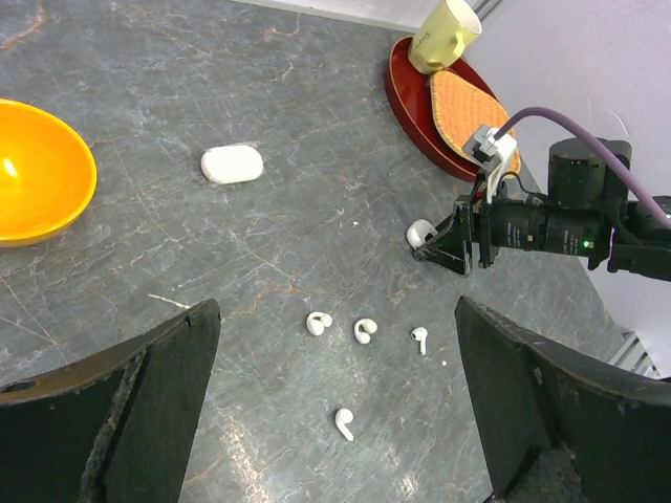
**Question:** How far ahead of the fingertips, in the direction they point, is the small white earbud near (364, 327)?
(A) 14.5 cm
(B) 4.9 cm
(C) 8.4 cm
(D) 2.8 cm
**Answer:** (A)

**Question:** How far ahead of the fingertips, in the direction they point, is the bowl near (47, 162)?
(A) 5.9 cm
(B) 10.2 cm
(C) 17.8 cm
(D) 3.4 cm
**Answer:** (C)

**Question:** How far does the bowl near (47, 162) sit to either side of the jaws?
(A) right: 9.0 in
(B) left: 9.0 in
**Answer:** (B)

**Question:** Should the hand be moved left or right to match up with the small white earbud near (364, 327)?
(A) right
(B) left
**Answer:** (A)

